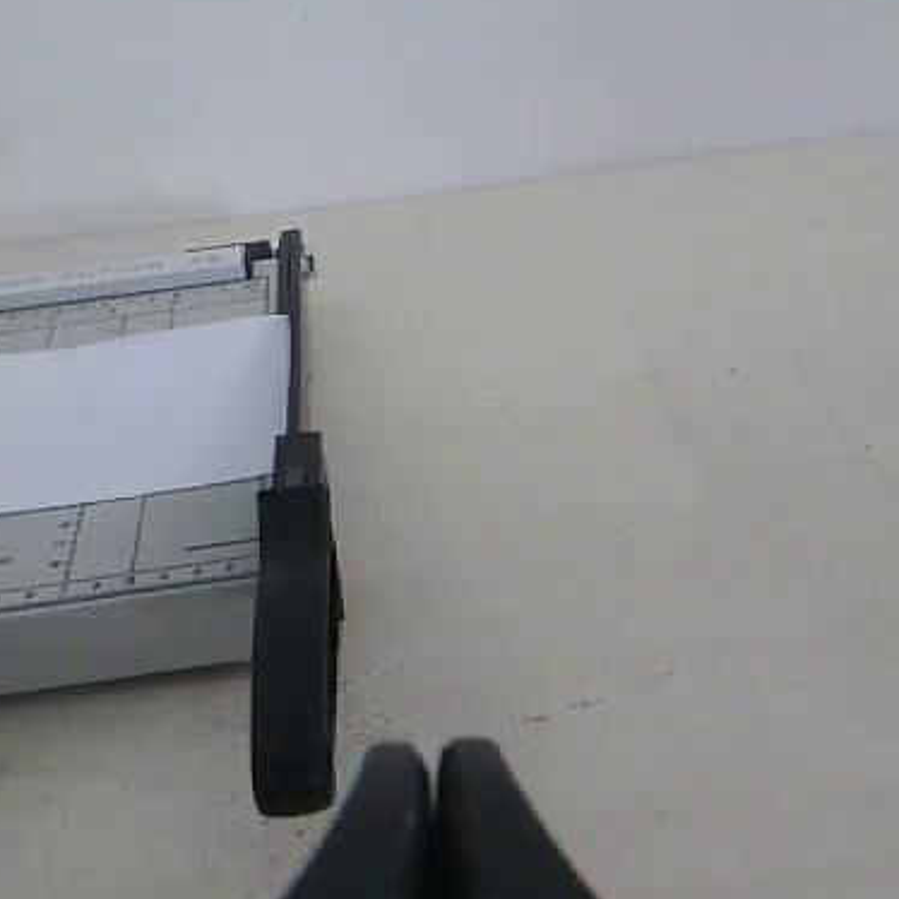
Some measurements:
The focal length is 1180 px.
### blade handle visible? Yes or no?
yes

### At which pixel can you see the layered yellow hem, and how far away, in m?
I can't find the layered yellow hem in this picture.

